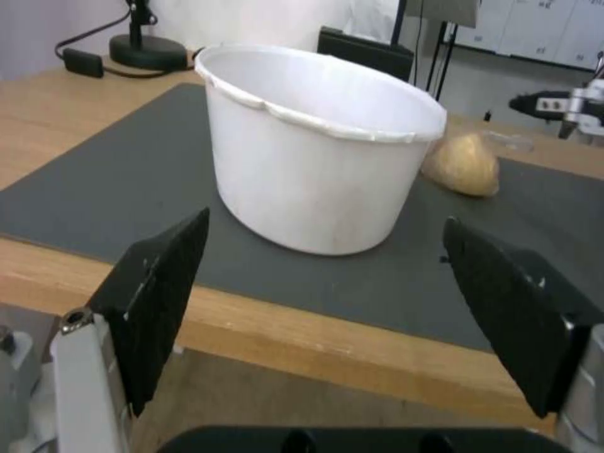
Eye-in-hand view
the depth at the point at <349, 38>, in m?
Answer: 0.627
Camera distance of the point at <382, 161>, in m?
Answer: 0.217
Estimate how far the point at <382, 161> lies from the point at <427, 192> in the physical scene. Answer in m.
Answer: 0.203
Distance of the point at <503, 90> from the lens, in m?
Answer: 2.747
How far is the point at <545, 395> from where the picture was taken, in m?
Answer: 0.079
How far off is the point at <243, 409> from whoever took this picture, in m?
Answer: 1.069
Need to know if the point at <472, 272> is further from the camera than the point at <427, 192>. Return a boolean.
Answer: False
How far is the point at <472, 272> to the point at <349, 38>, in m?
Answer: 0.605
